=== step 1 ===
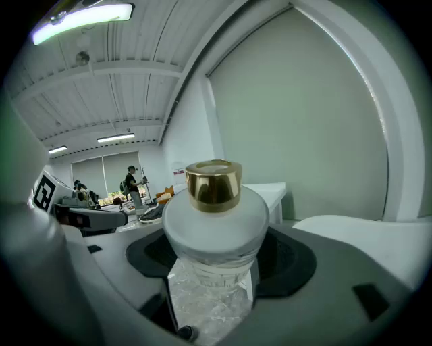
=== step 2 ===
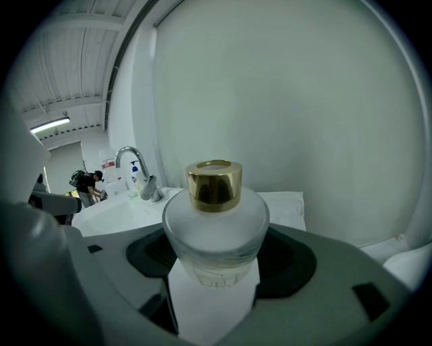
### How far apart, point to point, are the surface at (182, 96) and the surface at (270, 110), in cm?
Approx. 44.3 cm

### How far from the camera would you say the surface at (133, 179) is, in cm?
Approx. 46.0 cm

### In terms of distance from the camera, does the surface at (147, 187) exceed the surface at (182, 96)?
No

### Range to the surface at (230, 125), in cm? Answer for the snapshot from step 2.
Approx. 36.4 cm

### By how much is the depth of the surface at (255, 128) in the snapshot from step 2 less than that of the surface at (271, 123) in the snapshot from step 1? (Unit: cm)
51.3 cm

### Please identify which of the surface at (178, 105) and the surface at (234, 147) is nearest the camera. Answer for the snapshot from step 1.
The surface at (234, 147)

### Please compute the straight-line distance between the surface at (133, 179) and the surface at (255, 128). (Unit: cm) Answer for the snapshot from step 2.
Approx. 62.8 cm

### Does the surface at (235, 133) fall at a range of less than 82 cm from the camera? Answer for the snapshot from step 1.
No

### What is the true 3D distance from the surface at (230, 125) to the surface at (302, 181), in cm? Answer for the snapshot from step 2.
Approx. 32.5 cm

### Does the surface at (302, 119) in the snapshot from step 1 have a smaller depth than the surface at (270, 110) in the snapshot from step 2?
No

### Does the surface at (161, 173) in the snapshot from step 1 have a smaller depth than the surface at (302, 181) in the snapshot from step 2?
No

